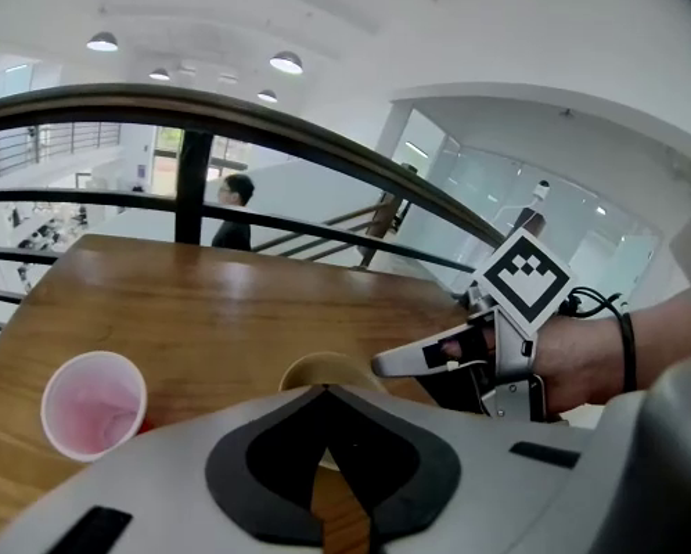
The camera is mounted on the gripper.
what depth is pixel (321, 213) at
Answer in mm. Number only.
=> 2097
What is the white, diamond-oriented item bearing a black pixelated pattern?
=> It is a square fiducial marker.
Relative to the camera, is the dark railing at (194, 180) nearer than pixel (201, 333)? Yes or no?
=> no
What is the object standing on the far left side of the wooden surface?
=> A plastic cup.
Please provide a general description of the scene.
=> A wooden table stands beside a dark railing overlooking a bright, white interior with dome-shaped ceiling lamps. A cup rests on the table, and a hand fitted with a mechanical device reaches in from the right. A dark-haired person is visible beyond the railing.
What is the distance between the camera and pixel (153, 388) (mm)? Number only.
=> 141
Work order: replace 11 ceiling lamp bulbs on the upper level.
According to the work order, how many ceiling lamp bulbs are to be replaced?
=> The work order specifies that 11 bulbs are to be replaced.
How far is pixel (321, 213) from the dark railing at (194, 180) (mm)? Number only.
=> 1803
